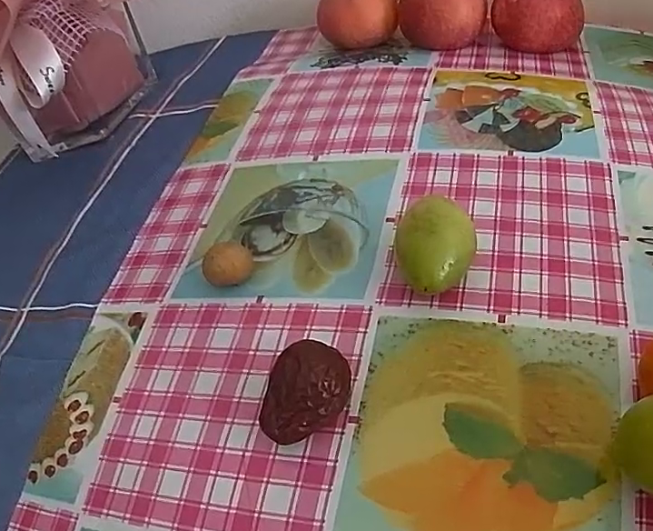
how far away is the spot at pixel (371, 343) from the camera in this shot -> 25.6 cm
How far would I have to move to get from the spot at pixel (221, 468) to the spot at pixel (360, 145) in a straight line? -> 22.5 cm
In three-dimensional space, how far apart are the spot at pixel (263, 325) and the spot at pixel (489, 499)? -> 14.0 cm
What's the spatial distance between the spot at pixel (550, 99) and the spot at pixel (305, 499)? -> 31.6 cm
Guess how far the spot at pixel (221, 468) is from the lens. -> 22.8 cm
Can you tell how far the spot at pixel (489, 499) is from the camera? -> 19.3 cm
